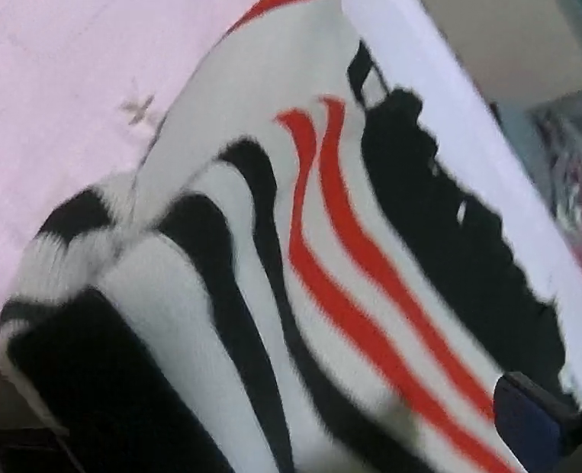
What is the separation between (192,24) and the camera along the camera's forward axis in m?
0.188

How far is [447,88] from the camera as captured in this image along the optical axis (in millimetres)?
392

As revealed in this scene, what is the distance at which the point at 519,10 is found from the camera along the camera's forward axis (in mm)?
1615

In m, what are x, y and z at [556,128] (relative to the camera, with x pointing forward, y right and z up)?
(1.322, 0.668, 0.279)

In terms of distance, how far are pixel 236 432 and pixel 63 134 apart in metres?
0.083

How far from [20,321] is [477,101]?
422 mm

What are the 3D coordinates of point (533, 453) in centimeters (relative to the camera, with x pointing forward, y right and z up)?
(10.9, 5.1, -4.7)

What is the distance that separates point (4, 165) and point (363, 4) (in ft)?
0.886

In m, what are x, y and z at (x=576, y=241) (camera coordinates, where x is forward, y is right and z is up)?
(1.006, 0.548, -0.008)

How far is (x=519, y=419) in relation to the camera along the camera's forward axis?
116 mm

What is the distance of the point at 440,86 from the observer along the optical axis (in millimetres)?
381

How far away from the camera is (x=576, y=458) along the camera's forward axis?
7.7cm

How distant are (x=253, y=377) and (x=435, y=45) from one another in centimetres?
35.1

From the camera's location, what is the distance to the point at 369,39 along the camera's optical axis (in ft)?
1.027

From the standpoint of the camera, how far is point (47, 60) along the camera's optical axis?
132 mm

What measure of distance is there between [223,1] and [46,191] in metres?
0.124

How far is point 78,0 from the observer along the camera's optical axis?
0.148 meters
